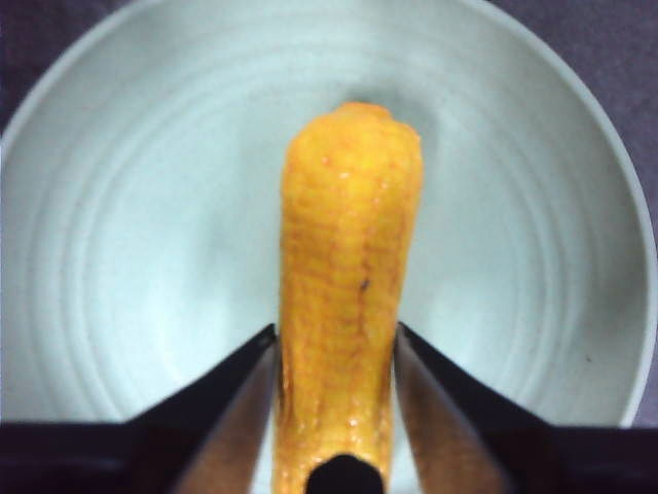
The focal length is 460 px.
the plate near (145, 148) forward distance from tips along the gripper's pointing direction: 3 centimetres
jaws-to-yellow corn near (353, 172) translation: 0 centimetres right / 5 centimetres up / 0 centimetres back
the plate near (145, 148) in-plane gripper correction: 6 centimetres left / 5 centimetres up
